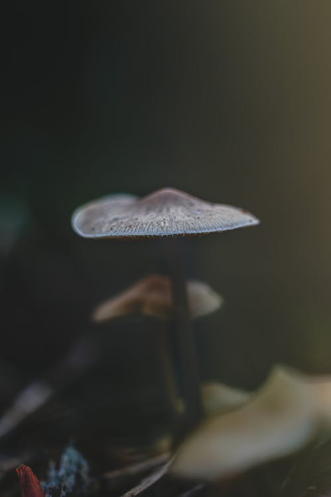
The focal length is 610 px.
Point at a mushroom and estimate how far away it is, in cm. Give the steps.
Pixel: (163, 224)
Opposite edges: (145, 196), (199, 419)
Size in pixels = sqrt((199 - 145)**2 + (419 - 196)**2) = 229 px
Real size ~ 3.9 cm
Distance from the camera = focal length * real size / size in pixels = 610 * 3.9 / 229 = 10.4 cm
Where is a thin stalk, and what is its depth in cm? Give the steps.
Pixel: (184, 336)
Opposite edges: (173, 238), (194, 425)
Size in pixels = sqrt((194 - 173)**2 + (425 - 238)**2) = 188 px
Real size ~ 3.4 cm
Distance from the camera = focal length * real size / size in pixels = 610 * 3.4 / 188 = 11.0 cm
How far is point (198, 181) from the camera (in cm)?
14.8
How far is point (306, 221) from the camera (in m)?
0.144
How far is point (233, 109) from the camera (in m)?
0.143
